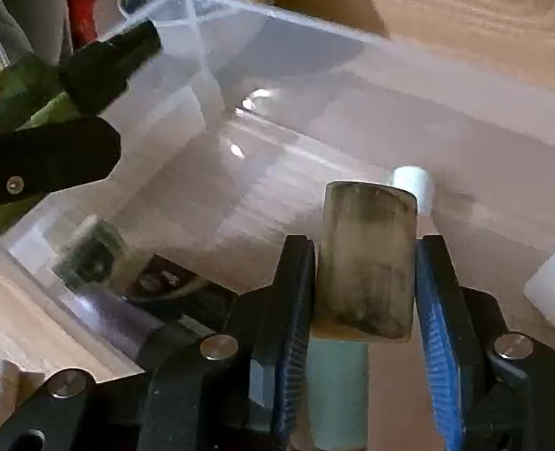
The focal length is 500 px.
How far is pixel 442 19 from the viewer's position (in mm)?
276

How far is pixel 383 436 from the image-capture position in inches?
6.32

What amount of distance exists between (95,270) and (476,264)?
169 mm

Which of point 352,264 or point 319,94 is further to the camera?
point 319,94

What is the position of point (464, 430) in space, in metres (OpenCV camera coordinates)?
(0.027, 0.033, 0.069)

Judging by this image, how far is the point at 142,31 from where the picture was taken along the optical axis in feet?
0.523

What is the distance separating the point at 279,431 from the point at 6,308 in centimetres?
20.5

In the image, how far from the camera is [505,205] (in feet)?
0.722

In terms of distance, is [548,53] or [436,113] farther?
[548,53]

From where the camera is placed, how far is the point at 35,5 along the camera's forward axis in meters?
0.282

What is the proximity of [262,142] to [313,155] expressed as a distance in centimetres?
3.0

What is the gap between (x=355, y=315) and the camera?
117mm

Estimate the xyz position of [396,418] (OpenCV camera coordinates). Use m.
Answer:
(0.039, 0.069, 0.163)

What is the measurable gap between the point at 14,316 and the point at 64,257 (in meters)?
0.052

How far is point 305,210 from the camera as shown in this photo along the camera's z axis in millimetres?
241

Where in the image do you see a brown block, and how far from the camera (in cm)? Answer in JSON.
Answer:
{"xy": [368, 255], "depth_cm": 11.9}

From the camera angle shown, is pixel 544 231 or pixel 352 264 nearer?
pixel 352 264

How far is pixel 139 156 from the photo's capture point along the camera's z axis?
0.844 feet
